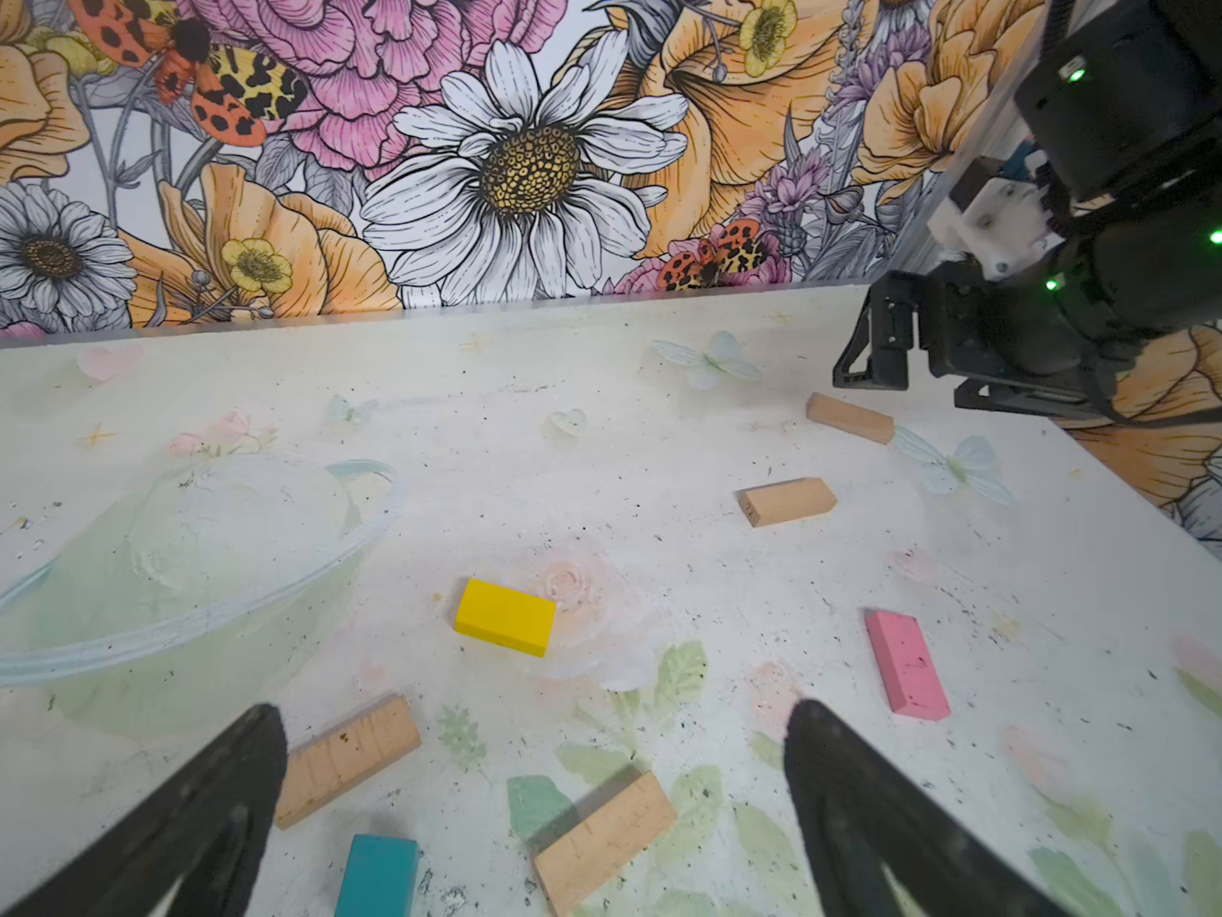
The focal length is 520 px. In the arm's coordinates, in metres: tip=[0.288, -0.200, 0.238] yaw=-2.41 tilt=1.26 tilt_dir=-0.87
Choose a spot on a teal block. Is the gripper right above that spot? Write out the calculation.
Teal block: pixel (376, 873)
Going straight down, the gripper lands at: (488, 904)
Gap right in the image ≈ -0.051 m
Gap up in the image ≈ 0.007 m
Image right, in the arm's axes = (cos(yaw), sin(yaw)) = (cos(-2.41), sin(-2.41)) = (-0.744, -0.668)
Image up, in the arm's axes = (-sin(yaw), cos(yaw)) = (0.668, -0.744)
Move = gap right * image right + gap up * image up = -0.051 * (-0.744, -0.668) + 0.007 * (0.668, -0.744) = (0.043, 0.029) m
Target = tip + move = (0.288, -0.200) + (0.043, 0.029) = (0.331, -0.171) m
Length of the move = sqrt(0.043^2 + 0.029^2) = 0.052 m
Lined up (within 0.02 m)? 0.052 >= 0.02, so no
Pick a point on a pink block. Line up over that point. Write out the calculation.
Pink block: pixel (906, 665)
Going straight down, the gripper lands at: (488, 904)
Gap right in the image ≈ 0.266 m
Gap up in the image ≈ 0.111 m
Image right, in the arm's axes = (cos(yaw), sin(yaw)) = (cos(-2.41), sin(-2.41)) = (-0.744, -0.668)
Image up, in the arm's axes = (-sin(yaw), cos(yaw)) = (0.668, -0.744)
Move = gap right * image right + gap up * image up = 0.266 * (-0.744, -0.668) + 0.111 * (0.668, -0.744) = (-0.124, -0.260) m
Target = tip + move = (0.288, -0.200) + (-0.124, -0.260) = (0.164, -0.460) m
Length of the move = sqrt((-0.124)^2 + (-0.260)^2) = 0.288 m
Lined up before moving (within 0.02 m)? 0.288 >= 0.02, so no
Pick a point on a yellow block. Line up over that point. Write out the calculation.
Yellow block: pixel (504, 617)
Going straight down, the gripper lands at: (488, 904)
Gap right in the image ≈ 0.001 m
Gap up in the image ≈ 0.130 m
Image right, in the arm's axes = (cos(yaw), sin(yaw)) = (cos(-2.41), sin(-2.41)) = (-0.744, -0.668)
Image up, in the arm's axes = (-sin(yaw), cos(yaw)) = (0.668, -0.744)
Move = gap right * image right + gap up * image up = 0.001 * (-0.744, -0.668) + 0.130 * (0.668, -0.744) = (0.086, -0.097) m
Target = tip + move = (0.288, -0.200) + (0.086, -0.097) = (0.374, -0.297) m
Length of the move = sqrt(0.086^2 + (-0.097)^2) = 0.130 m
Lined up before moving (within 0.02 m)? 0.130 >= 0.02, so no
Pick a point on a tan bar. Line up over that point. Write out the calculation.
Tan bar: pixel (347, 759)
Going straight down, the gripper lands at: (488, 904)
Gap right in the image ≈ -0.078 m
Gap up in the image ≈ 0.054 m
Image right, in the arm's axes = (cos(yaw), sin(yaw)) = (cos(-2.41), sin(-2.41)) = (-0.744, -0.668)
Image up, in the arm's axes = (-sin(yaw), cos(yaw)) = (0.668, -0.744)
Move = gap right * image right + gap up * image up = -0.078 * (-0.744, -0.668) + 0.054 * (0.668, -0.744) = (0.094, 0.012) m
Target = tip + move = (0.288, -0.200) + (0.094, 0.012) = (0.382, -0.188) m
Length of the move = sqrt(0.094^2 + 0.012^2) = 0.095 m
Lined up before moving (within 0.02 m)? 0.095 >= 0.02, so no
